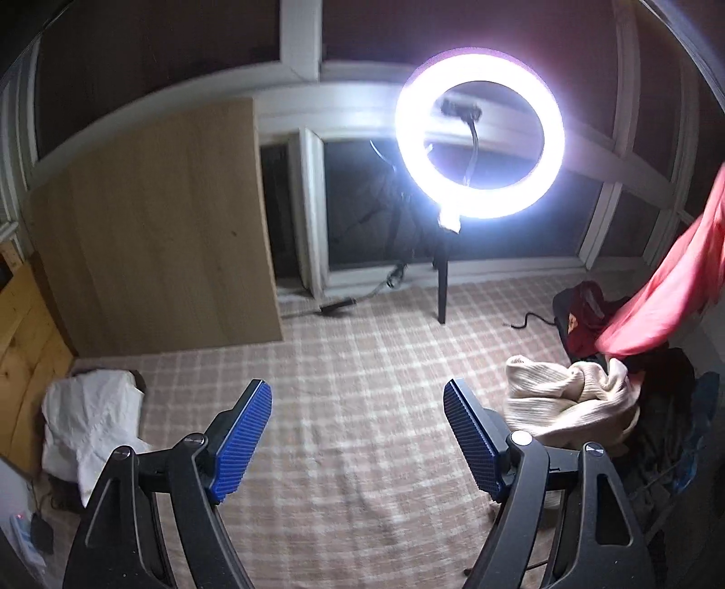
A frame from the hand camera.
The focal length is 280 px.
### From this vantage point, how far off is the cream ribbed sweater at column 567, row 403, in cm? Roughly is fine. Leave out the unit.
28

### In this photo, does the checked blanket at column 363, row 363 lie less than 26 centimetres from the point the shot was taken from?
no

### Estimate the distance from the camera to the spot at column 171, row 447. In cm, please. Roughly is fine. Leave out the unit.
32

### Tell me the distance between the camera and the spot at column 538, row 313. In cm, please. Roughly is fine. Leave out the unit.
55

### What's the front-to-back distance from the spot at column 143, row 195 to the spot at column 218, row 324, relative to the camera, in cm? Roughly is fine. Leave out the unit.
13

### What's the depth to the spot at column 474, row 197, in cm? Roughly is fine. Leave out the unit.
38

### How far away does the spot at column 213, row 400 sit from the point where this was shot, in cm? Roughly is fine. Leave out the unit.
39

